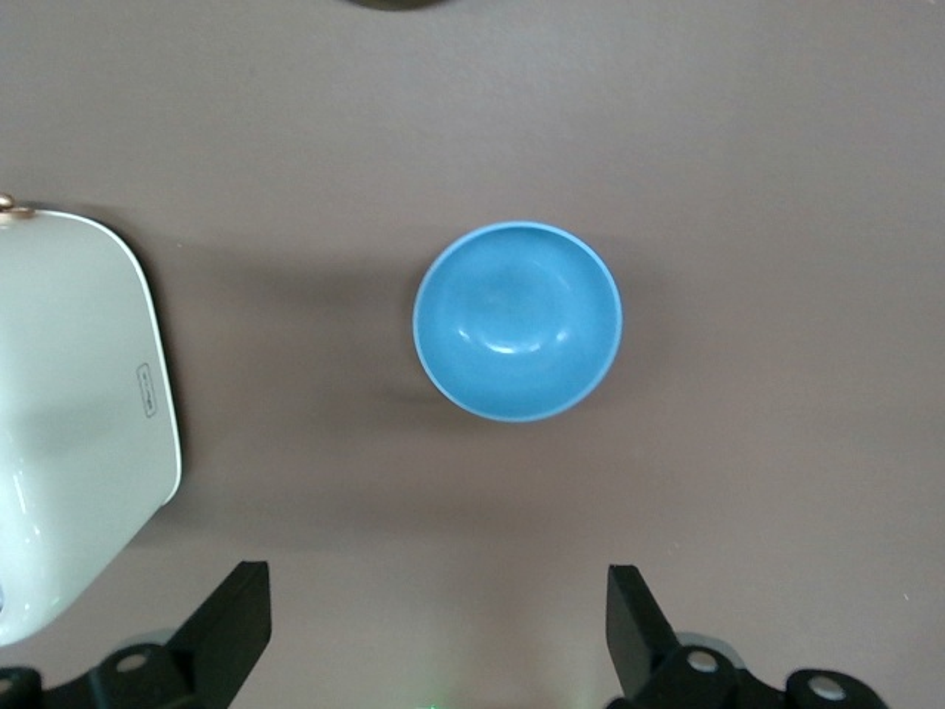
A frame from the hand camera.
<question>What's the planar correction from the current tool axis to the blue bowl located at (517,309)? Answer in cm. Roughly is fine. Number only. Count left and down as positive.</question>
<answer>(-4, -8)</answer>
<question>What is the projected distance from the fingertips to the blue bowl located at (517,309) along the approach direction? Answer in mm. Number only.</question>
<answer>257</answer>
